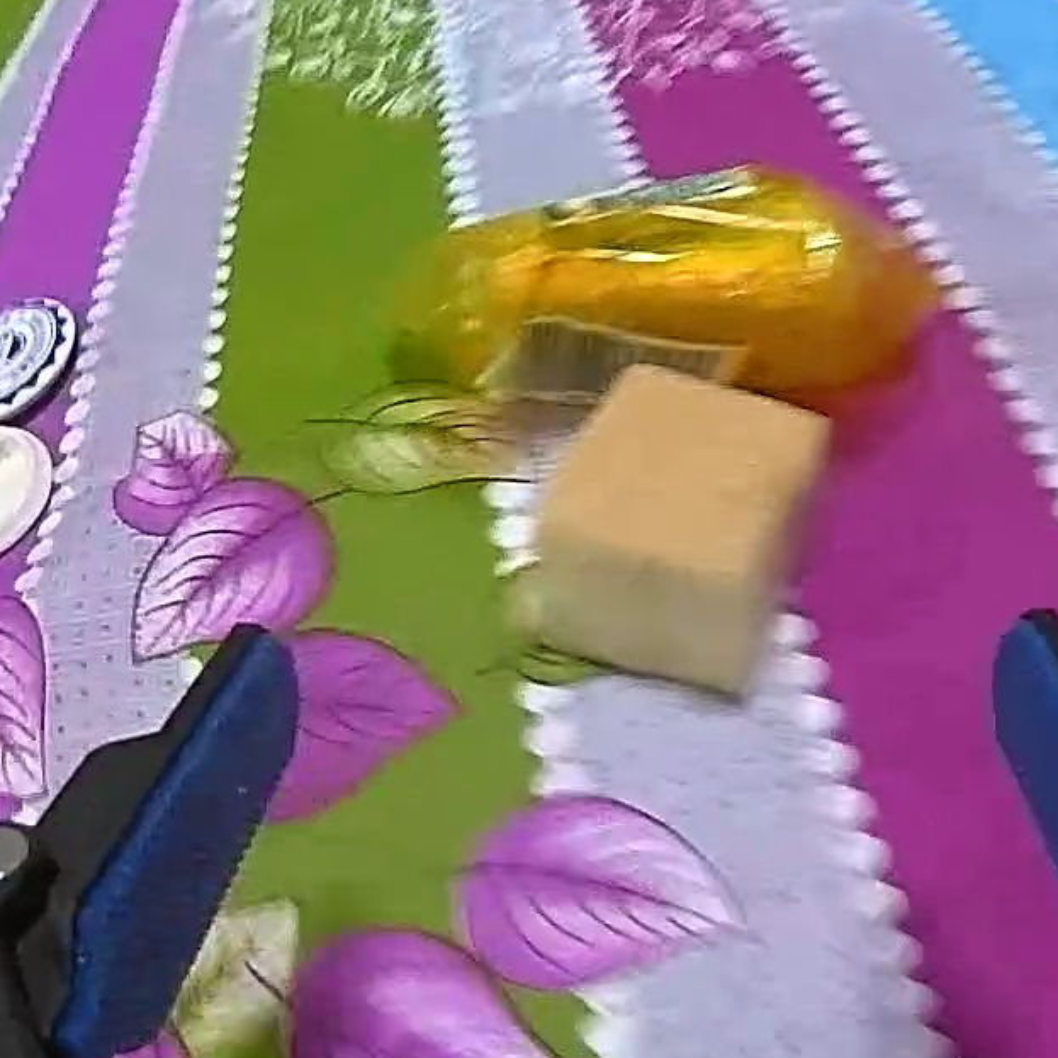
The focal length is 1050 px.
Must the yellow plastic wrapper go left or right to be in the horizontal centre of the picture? left
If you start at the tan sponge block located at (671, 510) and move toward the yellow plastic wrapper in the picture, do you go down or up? up
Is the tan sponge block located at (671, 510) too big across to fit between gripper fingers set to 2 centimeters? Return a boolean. true
